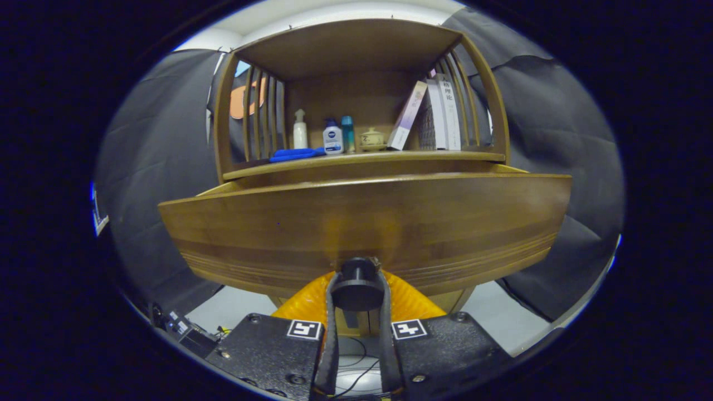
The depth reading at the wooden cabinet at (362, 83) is 520mm.
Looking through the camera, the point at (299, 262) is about 142mm away.
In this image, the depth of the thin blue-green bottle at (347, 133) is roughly 580mm.
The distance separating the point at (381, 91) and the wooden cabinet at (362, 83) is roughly 80mm.
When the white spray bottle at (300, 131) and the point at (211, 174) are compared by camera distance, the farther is the point at (211, 174).
